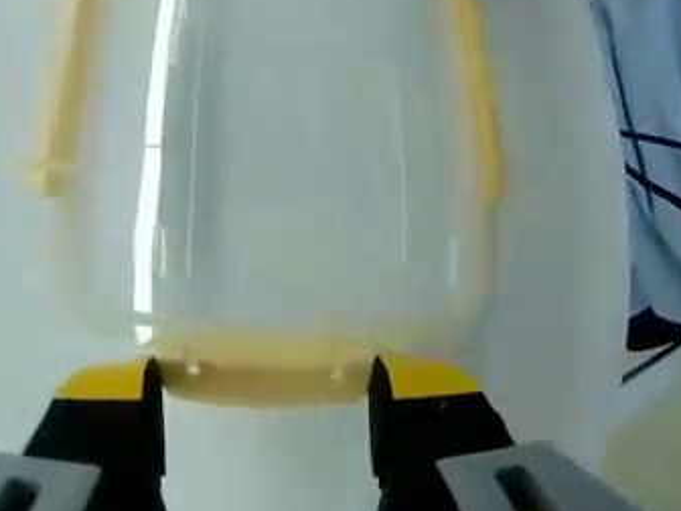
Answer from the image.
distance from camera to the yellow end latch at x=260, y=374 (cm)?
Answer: 11.6 cm or so.
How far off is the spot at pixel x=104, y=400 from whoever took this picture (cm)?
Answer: Depth: 8.3 cm.
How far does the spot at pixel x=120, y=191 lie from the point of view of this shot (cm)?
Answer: Roughly 19.0 cm from the viewpoint.
